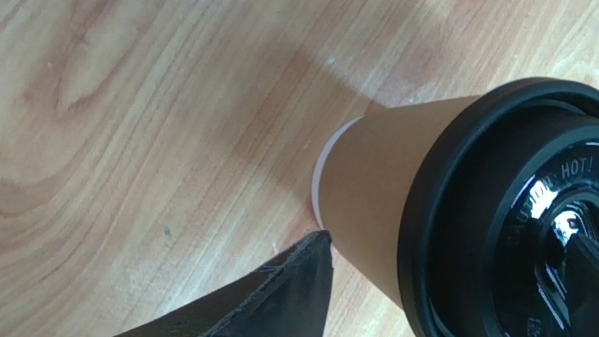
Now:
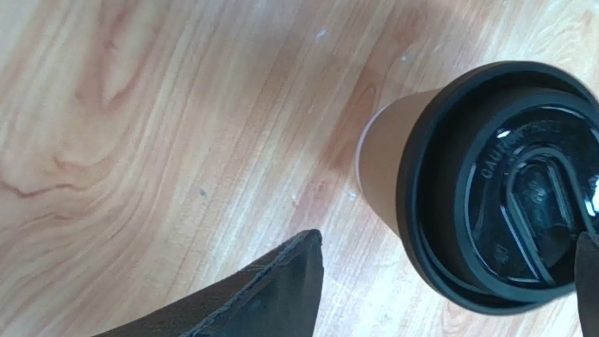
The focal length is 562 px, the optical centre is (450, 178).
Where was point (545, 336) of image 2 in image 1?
out of view
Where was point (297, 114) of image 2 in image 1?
[291, 148]
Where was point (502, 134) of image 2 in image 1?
moved
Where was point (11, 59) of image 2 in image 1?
out of view
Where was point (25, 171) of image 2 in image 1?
out of view
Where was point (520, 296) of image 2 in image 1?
moved
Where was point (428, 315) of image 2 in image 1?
out of view
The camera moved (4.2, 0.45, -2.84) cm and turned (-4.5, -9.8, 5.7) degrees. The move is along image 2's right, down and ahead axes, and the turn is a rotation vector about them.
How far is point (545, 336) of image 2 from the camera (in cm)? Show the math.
In image 1: out of view, so can't triangulate
Estimated depth ~ 33.4 cm
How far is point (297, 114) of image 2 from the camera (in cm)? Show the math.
In image 1: (291, 148)
Lens distortion: small
With the camera's turn undone = (291, 148) rotated by (4.5, 9.8, -5.7) degrees = (386, 116)
Parallax in x = 386 - 297 = 89 px
Pixels from centre = 386 - 450 = -64 px
Depth = (focal length * move right - pixels from centre * move ahead) / parallax = (562 * 4.2 - (-64) * (-2.84)) / 89 = (2360.4 - 181.76) / 89 = 2178.64 / 89 = 24.5 cm
